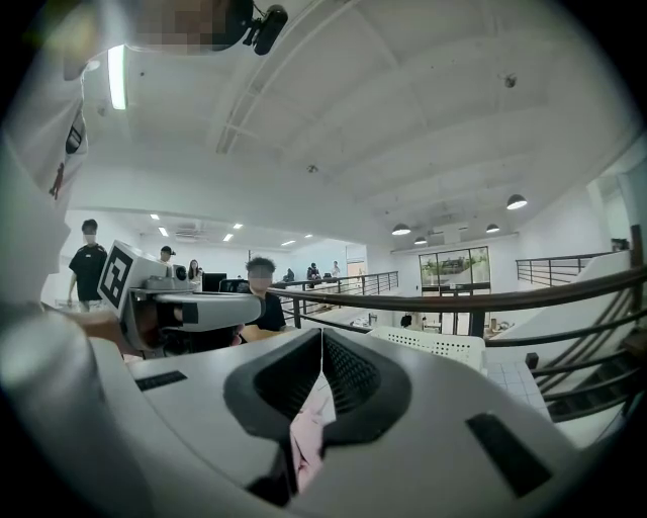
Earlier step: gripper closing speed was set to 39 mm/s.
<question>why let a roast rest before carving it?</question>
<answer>Resting lets the juices settle back into the meat so less runs out when you cut it.</answer>
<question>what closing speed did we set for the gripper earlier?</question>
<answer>39 mm/s</answer>
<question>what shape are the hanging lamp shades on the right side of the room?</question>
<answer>They're dome-shaped.</answer>
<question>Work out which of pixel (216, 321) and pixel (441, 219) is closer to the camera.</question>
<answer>Pixel (216, 321), by the look of it.</answer>
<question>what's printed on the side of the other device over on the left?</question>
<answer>It has a blocky black-and-white square marker on it.</answer>
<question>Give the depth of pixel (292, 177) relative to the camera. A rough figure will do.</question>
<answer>The depth is 10 feet.</answer>
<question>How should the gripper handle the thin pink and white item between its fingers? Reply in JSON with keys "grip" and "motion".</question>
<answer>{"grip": "light, just enough to stop it slipping", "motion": "slow and smooth, to avoid creasing or tearing it"}</answer>
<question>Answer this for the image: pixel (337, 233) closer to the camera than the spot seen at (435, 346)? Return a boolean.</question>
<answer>False</answer>
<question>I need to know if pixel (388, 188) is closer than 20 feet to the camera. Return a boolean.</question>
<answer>True</answer>
